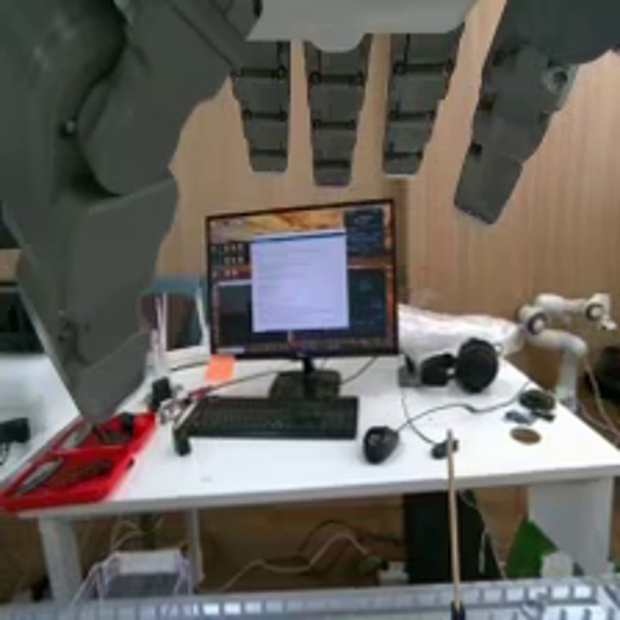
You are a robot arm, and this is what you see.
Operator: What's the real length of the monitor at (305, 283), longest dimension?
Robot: approx. 0.515m
